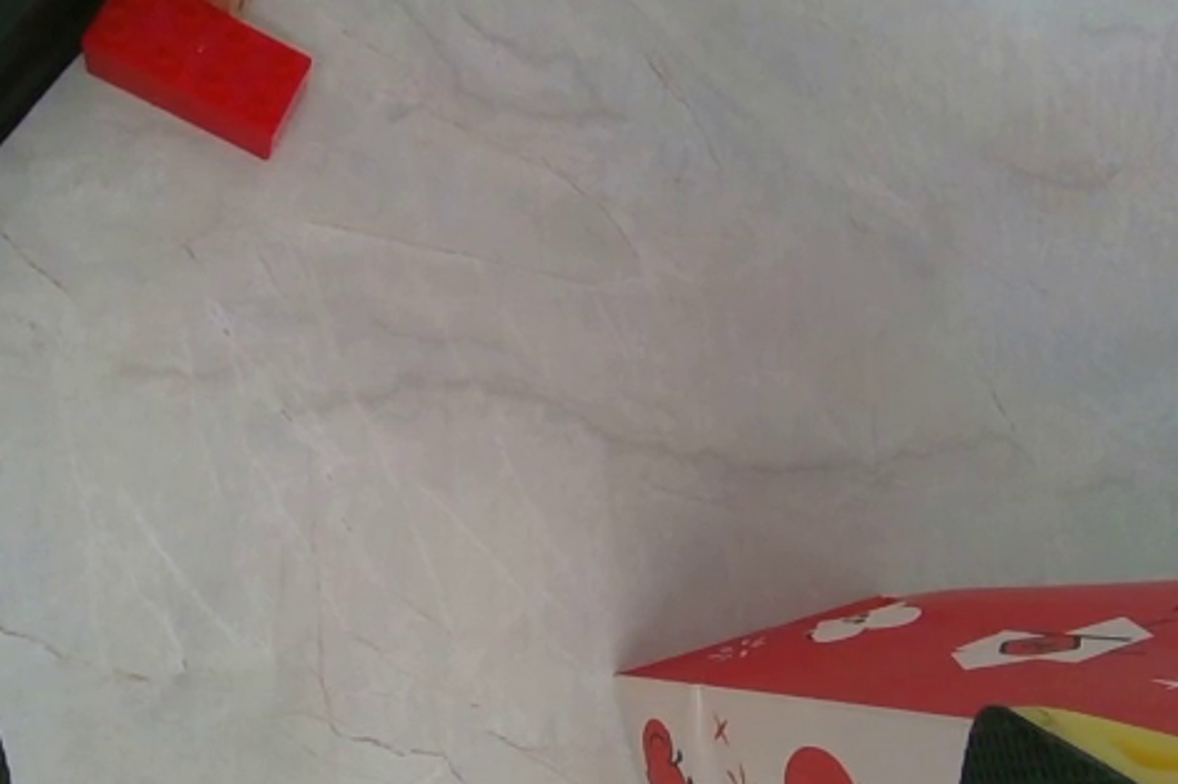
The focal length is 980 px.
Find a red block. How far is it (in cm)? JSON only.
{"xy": [197, 60], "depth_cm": 30.4}
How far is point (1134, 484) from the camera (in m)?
0.399
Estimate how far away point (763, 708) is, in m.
0.239
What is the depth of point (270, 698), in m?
0.288
